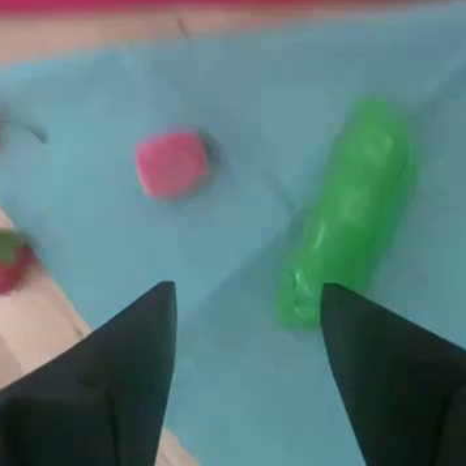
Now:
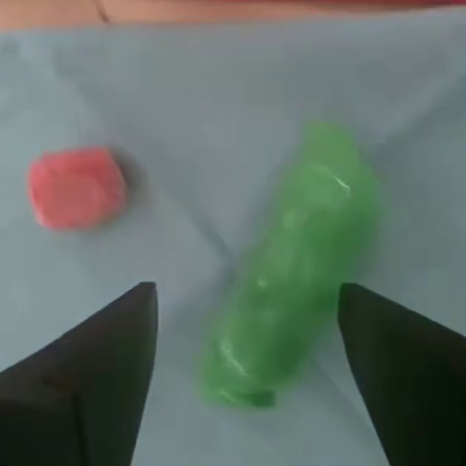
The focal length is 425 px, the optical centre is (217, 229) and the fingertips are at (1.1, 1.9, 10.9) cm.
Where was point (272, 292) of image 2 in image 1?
[333, 232]
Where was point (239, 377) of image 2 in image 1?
[308, 297]
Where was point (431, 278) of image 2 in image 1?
[462, 217]
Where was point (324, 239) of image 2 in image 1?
[370, 191]
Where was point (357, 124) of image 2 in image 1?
[395, 96]
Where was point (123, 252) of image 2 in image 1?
[208, 214]
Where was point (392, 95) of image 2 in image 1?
[424, 68]
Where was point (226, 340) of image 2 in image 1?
[299, 269]
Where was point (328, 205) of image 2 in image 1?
[373, 163]
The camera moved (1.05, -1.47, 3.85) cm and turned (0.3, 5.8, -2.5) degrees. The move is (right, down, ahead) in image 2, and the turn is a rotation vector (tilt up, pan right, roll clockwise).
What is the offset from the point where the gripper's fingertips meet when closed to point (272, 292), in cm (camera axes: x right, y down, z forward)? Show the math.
Same point in image 1: (333, 232)
Lens distortion: small
Without the rotation = (333, 232) rotated by (-0.3, -5.8, 2.5) degrees = (288, 238)
Shift in y = 238 - 292 = -54 px
Pixels from centre = 238 - 229 = 9 px
Depth = (focal length * move down - pixels from centre * move ahead) / shift = (425 * (-1.47) - 9 * 3.85) / (-54) = (-624.75 - 34.65) / (-54) = -659.4 / (-54) = 12.2 cm
Right of the camera = (x - centre x) * depth / focal length = (272 - 217) * 12.2 / 425 = 1.6 cm
Down from the camera = (y - centre y) * depth / focal length = (292 - 229) * 12.2 / 425 = 1.8 cm
From the fingertips = (right, down, depth) - fingertips = (1.6, 1.8, 12.2) - (1.1, 1.9, 10.9) = (0.5, -0.1, 1.3) cm
Would the fingertips close on that exact spot? maybe
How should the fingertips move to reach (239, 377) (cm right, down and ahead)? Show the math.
Same point in image 1: (308, 297)
Lens distortion: small
Without the rotation = (308, 297) rotated by (-0.3, -5.8, 2.5) degrees = (261, 301)
Shift in y = 301 - 377 = -76 px
Pixels from centre = 301 - 229 = 72 px
Depth = (focal length * move down - pixels from centre * move ahead) / shift = (425 * (-1.47) - 72 * 3.85) / (-76) = (-624.75 - 277.2) / (-76) = -901.95 / (-76) = 11.9 cm
Right of the camera = (x - centre x) * depth / focal length = (239 - 217) * 11.9 / 425 = 0.6 cm
Down from the camera = (y - centre y) * depth / focal length = (377 - 229) * 11.9 / 425 = 4.1 cm
From the fingertips = (right, down, depth) - fingertips = (0.6, 4.1, 11.9) - (1.1, 1.9, 10.9) = (-0.5, 2.2, 1.0) cm
Would the fingertips close on that exact spot? no
